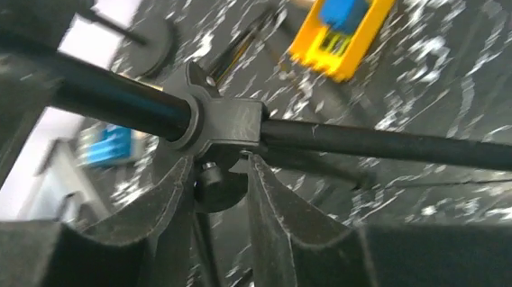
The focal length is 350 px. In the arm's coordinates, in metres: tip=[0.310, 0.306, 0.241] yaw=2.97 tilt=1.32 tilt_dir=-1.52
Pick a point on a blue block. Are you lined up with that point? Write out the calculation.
Blue block: pixel (345, 6)
Where the gripper would land if lowered vertically: (221, 164)
Gap right in the picture ≈ 0.001 m
Gap up in the picture ≈ 0.195 m
Picture right, in the arm's axes = (cos(yaw), sin(yaw)) = (cos(2.97), sin(2.97)) = (-0.985, 0.171)
Picture up, in the arm's axes = (-sin(yaw), cos(yaw)) = (-0.171, -0.985)
Move = gap right × picture right + gap up × picture up = 0.001 × (-0.985, 0.171) + 0.195 × (-0.171, -0.985) = (-0.034, -0.192) m
Goal = tip + move = (0.310, 0.306) + (-0.034, -0.192) = (0.276, 0.114) m
Distance to move = √((-0.034)² + (-0.192)²) = 0.195 m
Lined up (within 0.02 m)? 0.195 ≥ 0.02, so no
